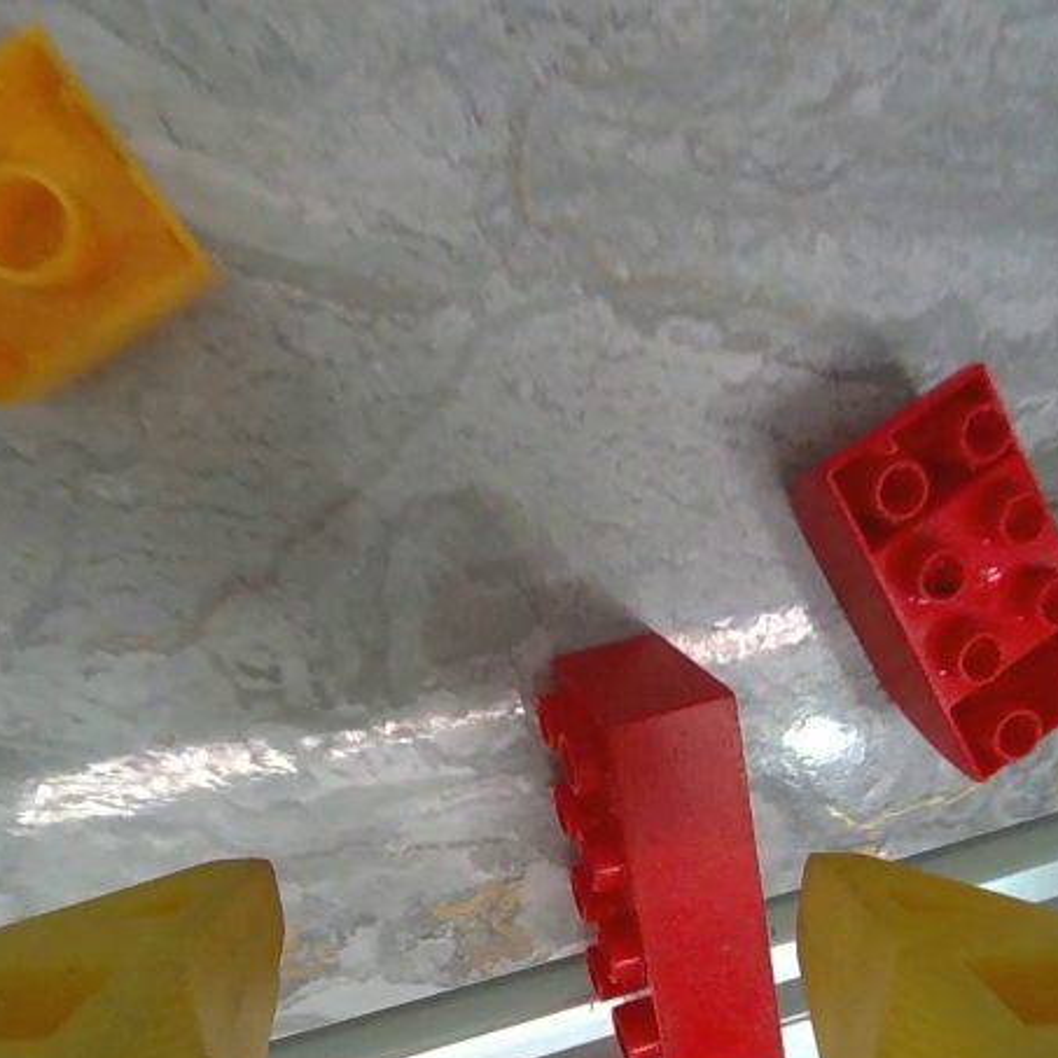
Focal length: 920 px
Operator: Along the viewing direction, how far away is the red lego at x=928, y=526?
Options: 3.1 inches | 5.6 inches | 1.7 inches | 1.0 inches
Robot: 5.6 inches
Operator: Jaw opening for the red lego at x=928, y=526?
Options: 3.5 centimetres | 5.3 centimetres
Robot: 3.5 centimetres
